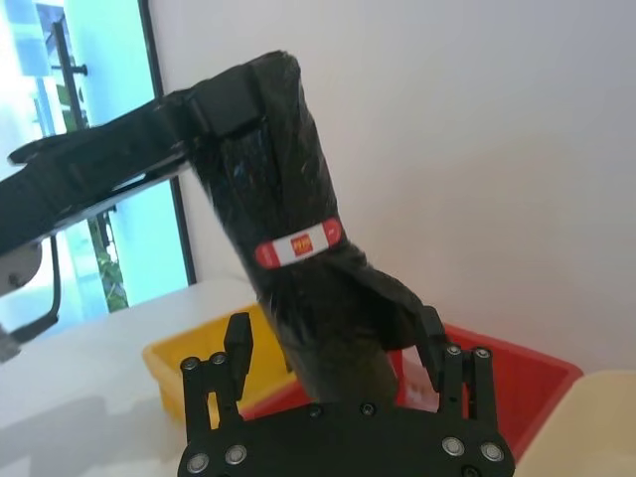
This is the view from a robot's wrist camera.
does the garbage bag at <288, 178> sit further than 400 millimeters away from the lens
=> No
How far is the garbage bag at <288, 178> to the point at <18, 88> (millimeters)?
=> 2364 millimeters
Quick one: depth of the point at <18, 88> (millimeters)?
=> 1877 millimeters
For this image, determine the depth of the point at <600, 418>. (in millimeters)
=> 300 millimeters
